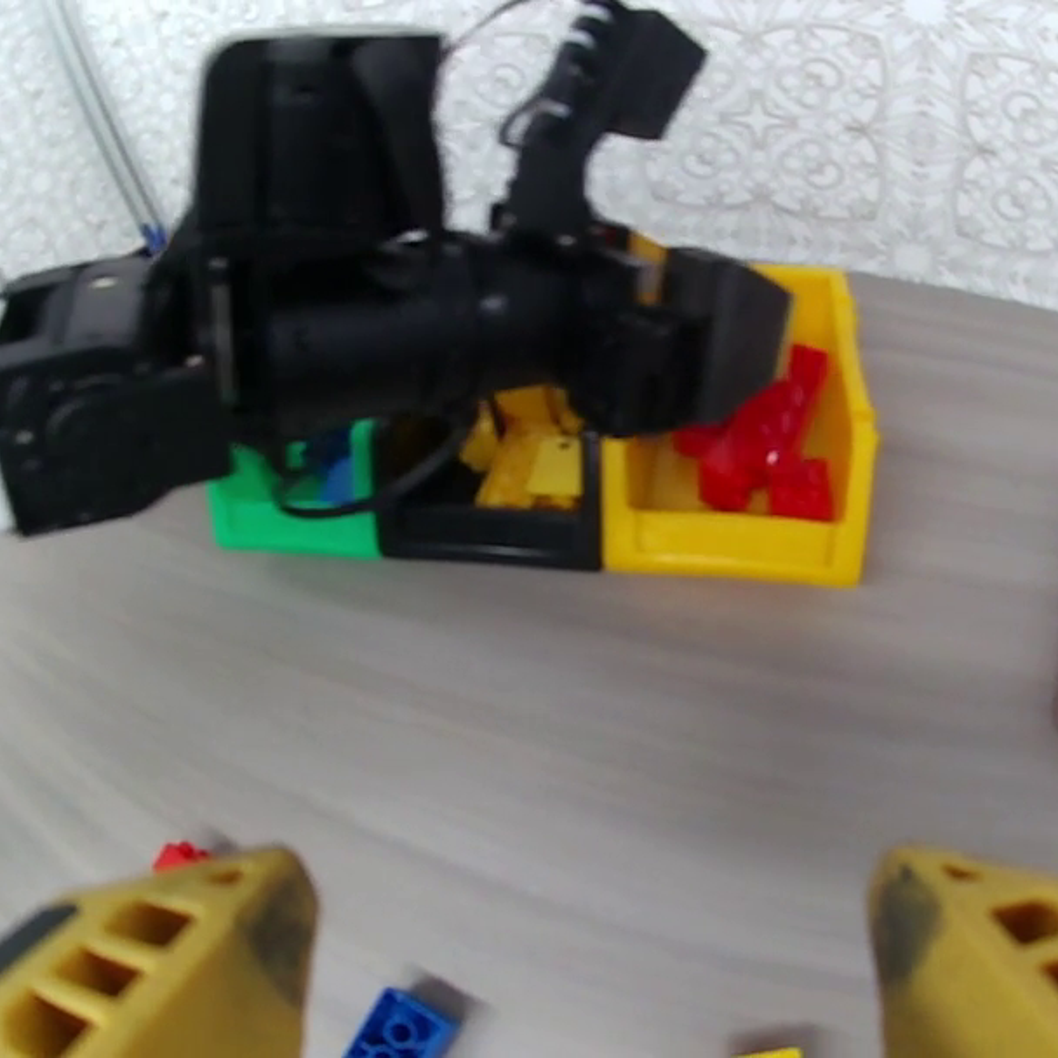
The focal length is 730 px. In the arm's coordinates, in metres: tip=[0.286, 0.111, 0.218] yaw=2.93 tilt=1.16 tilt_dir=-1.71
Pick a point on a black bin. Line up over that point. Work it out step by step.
Black bin: at (482, 531)
Where the gripper would land: (698, 977)
Error right in the image ≈ -0.088 m
Error up in the image ≈ 0.205 m
Image right, in the arm's axes = (cos(yaw), sin(yaw)) = (cos(2.93), sin(2.93)) = (-0.978, 0.210)
Image up, in the arm's axes = (-sin(yaw), cos(yaw)) = (-0.210, -0.978)
Move = error right × image right + error up × image up = -0.088 × (-0.978, 0.210) + 0.205 × (-0.210, -0.978) = (0.043, -0.219) m
New position = tip + move = (0.286, 0.111) + (0.043, -0.219) = (0.329, -0.108) m
Distance to move = √(0.043² + (-0.219)²) = 0.223 m
Already lined up (within 0.02 m)? 0.223 ≥ 0.02, so no
